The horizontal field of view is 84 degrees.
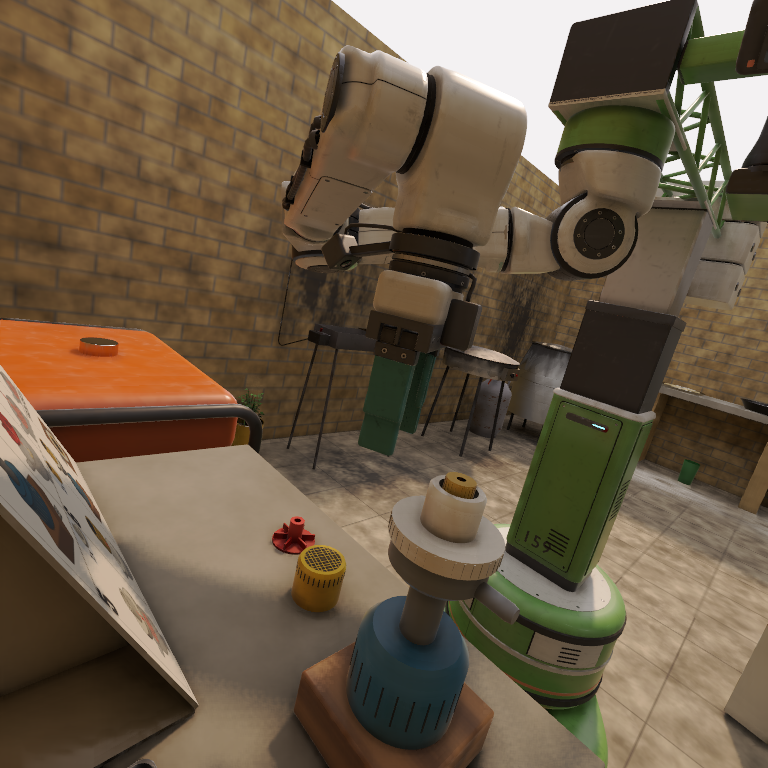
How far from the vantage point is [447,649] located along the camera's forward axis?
30.3 centimetres

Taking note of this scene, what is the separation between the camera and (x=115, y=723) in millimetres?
295

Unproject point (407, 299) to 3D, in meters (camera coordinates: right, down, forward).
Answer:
(0.016, -0.058, 0.293)

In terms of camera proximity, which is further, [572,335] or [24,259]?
[572,335]

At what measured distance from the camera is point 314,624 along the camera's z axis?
1.379 feet

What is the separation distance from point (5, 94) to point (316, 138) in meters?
1.870

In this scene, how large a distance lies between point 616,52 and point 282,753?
2.575 feet

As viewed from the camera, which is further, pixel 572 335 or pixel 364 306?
pixel 572 335

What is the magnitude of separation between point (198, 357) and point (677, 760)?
236.3 centimetres

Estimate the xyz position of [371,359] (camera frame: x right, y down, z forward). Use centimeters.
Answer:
(-9.0, -17.6, 304.4)

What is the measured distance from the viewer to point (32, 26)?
1441 millimetres

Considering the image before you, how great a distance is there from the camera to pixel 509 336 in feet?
14.004

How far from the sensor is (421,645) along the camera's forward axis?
0.987 feet

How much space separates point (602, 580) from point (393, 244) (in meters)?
1.086

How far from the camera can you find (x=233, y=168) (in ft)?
6.610

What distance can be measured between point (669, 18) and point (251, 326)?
2.136m

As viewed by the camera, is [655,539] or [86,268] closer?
[86,268]

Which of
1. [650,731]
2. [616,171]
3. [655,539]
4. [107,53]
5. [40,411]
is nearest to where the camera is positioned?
[616,171]

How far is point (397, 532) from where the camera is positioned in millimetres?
276

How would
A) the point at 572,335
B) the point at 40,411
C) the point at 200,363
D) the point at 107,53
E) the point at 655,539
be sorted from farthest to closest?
the point at 572,335
the point at 655,539
the point at 200,363
the point at 107,53
the point at 40,411

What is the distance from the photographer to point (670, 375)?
4.143m

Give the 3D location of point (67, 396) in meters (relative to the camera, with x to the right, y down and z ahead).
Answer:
(-0.501, 0.020, 0.670)

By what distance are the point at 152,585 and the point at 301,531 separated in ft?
0.554
